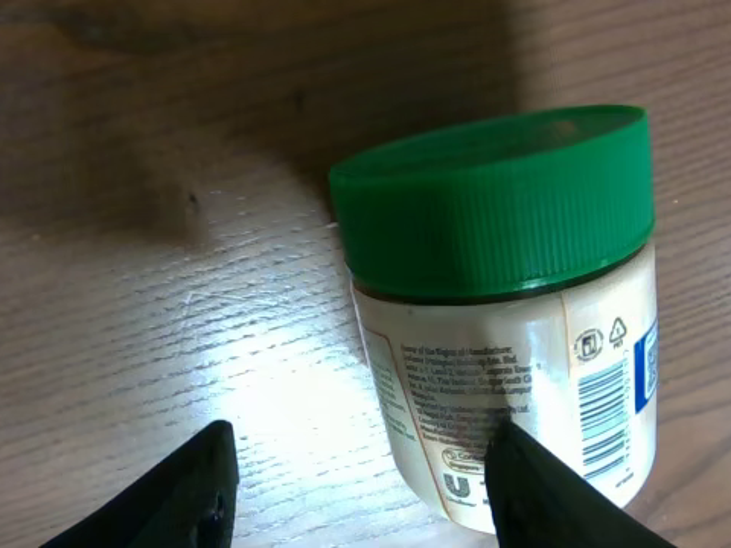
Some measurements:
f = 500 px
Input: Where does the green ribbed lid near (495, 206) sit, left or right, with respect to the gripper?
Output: right
